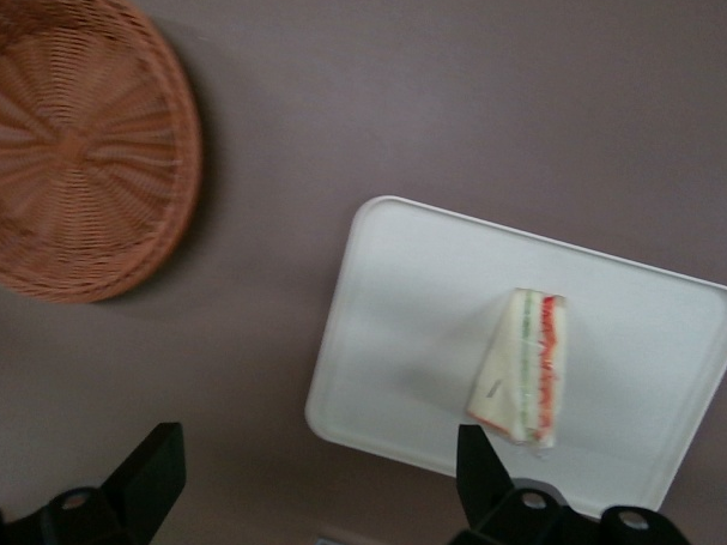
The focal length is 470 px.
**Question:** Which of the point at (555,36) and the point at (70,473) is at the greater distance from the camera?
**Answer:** the point at (70,473)

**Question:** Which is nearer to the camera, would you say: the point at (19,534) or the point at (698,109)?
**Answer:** the point at (19,534)

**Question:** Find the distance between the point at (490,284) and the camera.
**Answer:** 45.0 centimetres

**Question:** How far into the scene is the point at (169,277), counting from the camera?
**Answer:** 48.2 centimetres

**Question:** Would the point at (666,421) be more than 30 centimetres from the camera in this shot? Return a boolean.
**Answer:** true

